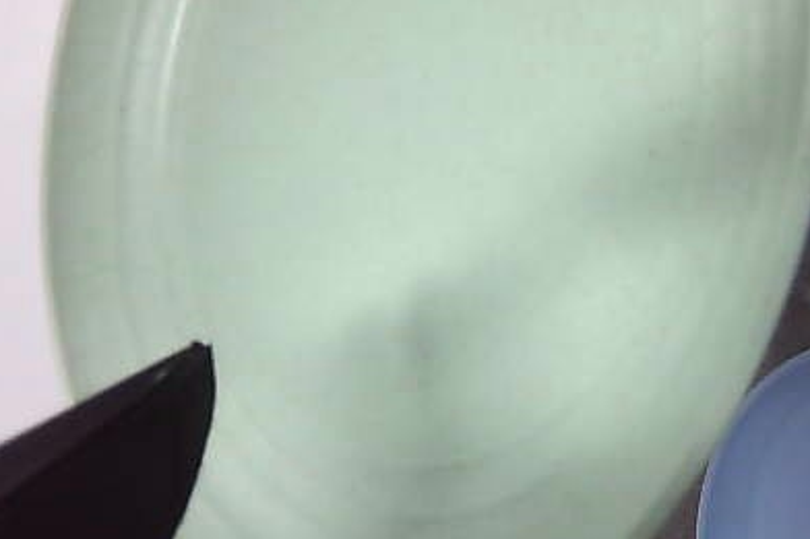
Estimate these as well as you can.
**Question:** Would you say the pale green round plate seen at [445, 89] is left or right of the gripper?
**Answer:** Left.

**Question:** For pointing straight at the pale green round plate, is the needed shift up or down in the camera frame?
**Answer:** Up.

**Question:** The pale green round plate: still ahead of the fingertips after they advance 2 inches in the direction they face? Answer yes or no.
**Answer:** Yes.

